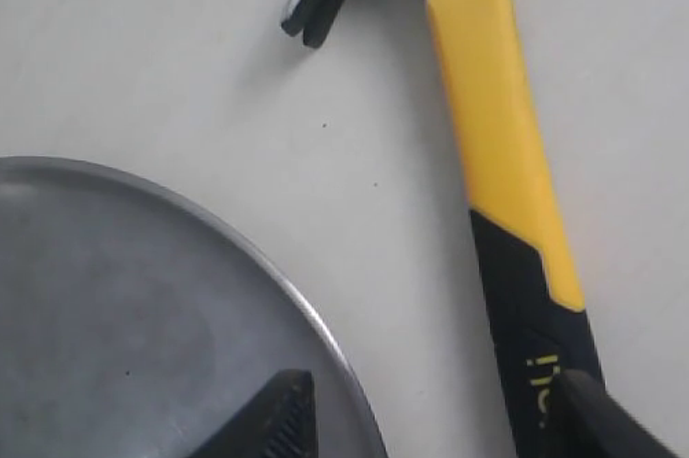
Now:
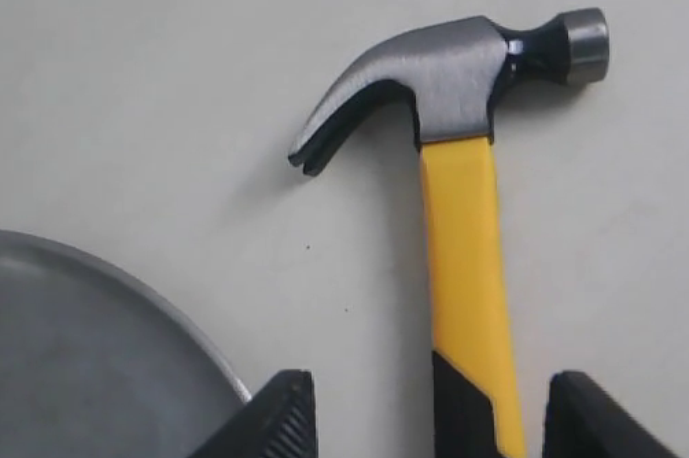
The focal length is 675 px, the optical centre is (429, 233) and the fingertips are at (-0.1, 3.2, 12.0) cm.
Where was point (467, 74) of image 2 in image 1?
out of view
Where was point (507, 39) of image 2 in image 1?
out of view
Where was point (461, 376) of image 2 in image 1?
[502, 230]
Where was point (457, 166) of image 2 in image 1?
[467, 2]
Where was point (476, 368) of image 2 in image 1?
[518, 220]
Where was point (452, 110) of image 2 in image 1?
out of view
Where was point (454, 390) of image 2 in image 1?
[497, 245]
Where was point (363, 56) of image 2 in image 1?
out of view
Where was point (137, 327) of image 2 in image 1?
[169, 233]
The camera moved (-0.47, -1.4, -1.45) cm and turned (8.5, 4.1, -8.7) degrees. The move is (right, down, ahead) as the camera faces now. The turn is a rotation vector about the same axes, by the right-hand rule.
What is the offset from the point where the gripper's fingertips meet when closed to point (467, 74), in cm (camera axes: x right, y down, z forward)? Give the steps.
Same point in image 1: out of view, so can't triangulate
Depth by eye: about 21.9 cm
Right of the camera = (x - centre x) * depth / focal length = (467 - 429) * 21.9 / 675 = 1.2 cm
Down from the camera = (y - centre y) * depth / focal length = (74 - 233) * 21.9 / 675 = -5.2 cm
Offset = (right, down, depth) - fingertips = (1.2, -5.2, 21.9) - (-0.1, 3.2, 12.0) = (1.3, -8.4, 9.9) cm
If I closed now, would that point be between the fingertips? no
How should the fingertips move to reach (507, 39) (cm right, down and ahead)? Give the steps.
Same point in image 1: out of view, so can't triangulate
Depth by eye: about 22.0 cm
Right of the camera = (x - centre x) * depth / focal length = (507 - 429) * 22.0 / 675 = 2.5 cm
Down from the camera = (y - centre y) * depth / focal length = (39 - 233) * 22.0 / 675 = -6.3 cm
Offset = (right, down, depth) - fingertips = (2.5, -6.3, 22.0) - (-0.1, 3.2, 12.0) = (2.6, -9.5, 10.0) cm
If I closed now, would that point be between the fingertips? no
